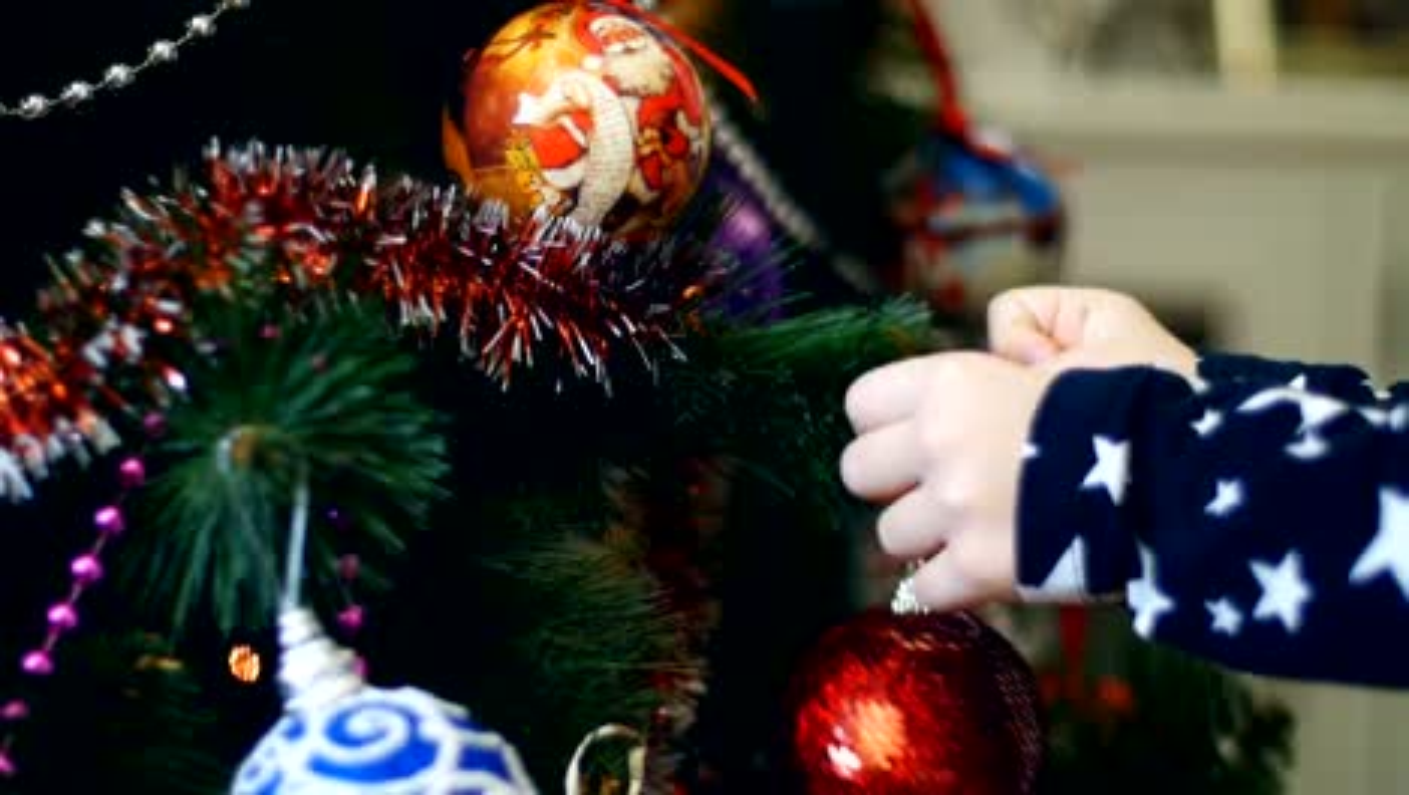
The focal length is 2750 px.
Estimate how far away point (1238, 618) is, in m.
0.709
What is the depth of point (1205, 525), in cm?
70.8
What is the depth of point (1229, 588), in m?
0.710
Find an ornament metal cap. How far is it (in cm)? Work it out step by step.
Location: (314, 664)
Edge pixels: (287, 609), (332, 703)
Span in the image = sqrt((332 - 287)^2 + (703 - 609)^2) = 104 px
Physical span: about 2.6 cm
Distance from the camera = focal length * physical span / span in the image = 2750 * 2.6 / 104 = 68.8 cm
